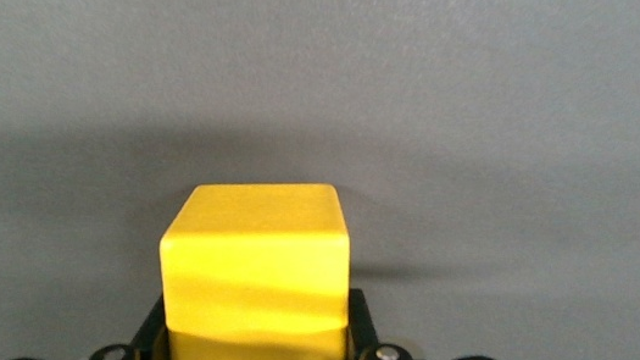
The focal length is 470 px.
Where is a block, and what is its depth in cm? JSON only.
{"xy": [254, 254], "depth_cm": 12.3}
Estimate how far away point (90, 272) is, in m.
0.184
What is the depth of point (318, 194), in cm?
15.9
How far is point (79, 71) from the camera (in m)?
0.169
